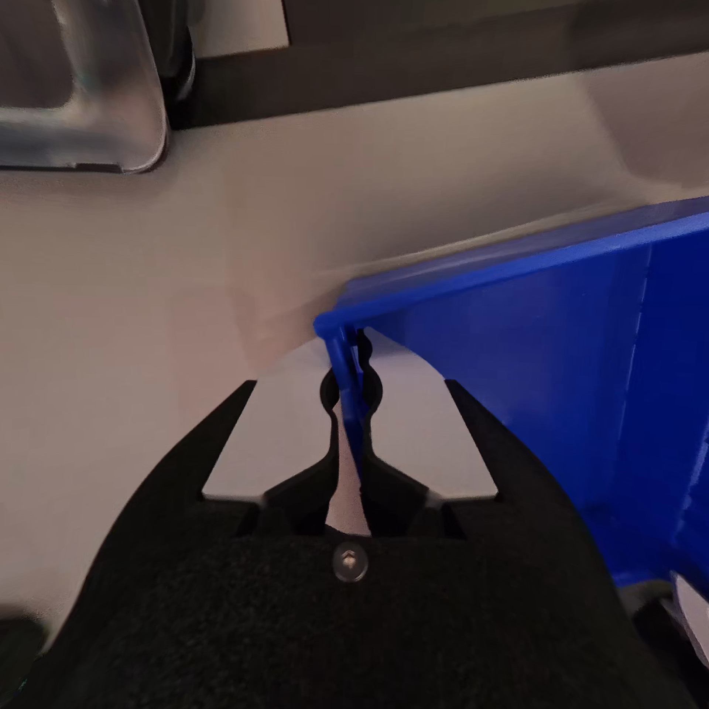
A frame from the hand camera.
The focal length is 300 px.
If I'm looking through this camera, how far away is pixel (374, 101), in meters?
Roughly 0.145 m from the viewpoint.

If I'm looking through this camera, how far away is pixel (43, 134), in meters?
Roughly 0.119 m from the viewpoint.

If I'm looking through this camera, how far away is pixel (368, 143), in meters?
Roughly 0.152 m from the viewpoint.

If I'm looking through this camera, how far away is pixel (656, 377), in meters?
Roughly 0.196 m from the viewpoint.

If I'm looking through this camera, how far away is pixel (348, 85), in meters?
Roughly 0.142 m from the viewpoint.

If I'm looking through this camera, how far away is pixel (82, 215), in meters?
Roughly 0.154 m from the viewpoint.

